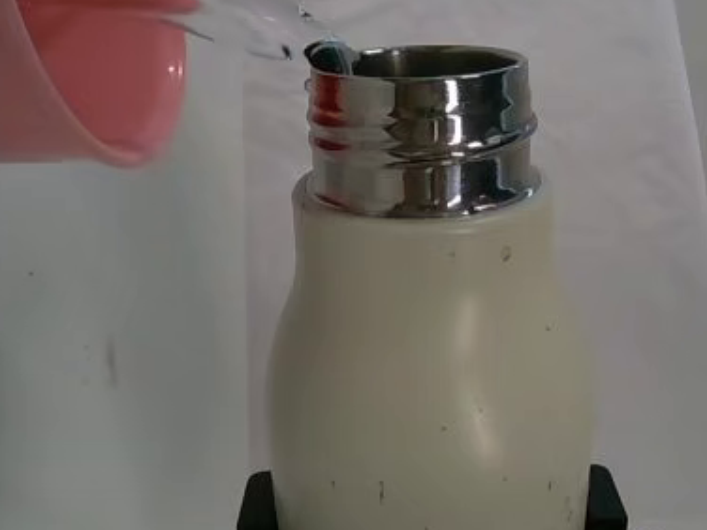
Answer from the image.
| the thermos at column 431, row 393/point column 136, row 331 closer to camera | the thermos at column 431, row 393 |
| point column 140, row 61 depth value | 161 mm |
| point column 309, row 508-point column 158, row 435 closer to camera | point column 309, row 508 |
| point column 348, row 230 distance from viewpoint | 125 mm |
| depth of point column 416, row 160 | 120 mm |
| point column 222, row 514 z distance from camera | 387 mm |
